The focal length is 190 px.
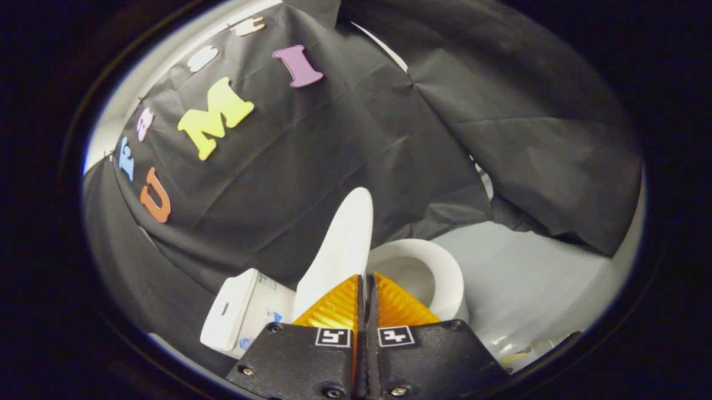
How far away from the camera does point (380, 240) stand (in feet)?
3.787

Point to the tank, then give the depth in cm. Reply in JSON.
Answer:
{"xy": [235, 307], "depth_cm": 34.1}

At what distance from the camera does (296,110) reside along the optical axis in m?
0.758

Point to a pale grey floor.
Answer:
[527,274]

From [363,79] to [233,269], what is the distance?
1.492 metres

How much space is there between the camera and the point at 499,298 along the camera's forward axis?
17.25 inches

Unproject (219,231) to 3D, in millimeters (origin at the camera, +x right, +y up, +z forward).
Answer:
(-800, -209, 886)

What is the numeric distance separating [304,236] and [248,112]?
0.809 metres

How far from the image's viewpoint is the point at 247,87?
631mm

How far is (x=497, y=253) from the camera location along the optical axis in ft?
2.106

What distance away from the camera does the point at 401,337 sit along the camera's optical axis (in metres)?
0.060

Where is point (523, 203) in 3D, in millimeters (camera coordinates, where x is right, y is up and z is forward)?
(713, -18, 576)

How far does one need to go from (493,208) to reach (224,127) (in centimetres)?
147.3

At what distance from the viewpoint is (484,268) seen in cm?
62.2

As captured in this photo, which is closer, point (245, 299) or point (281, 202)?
point (245, 299)

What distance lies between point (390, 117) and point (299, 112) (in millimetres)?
428

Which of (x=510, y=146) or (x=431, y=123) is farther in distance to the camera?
(x=431, y=123)

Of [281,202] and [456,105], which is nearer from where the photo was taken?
[456,105]

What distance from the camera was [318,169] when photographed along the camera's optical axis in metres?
0.905
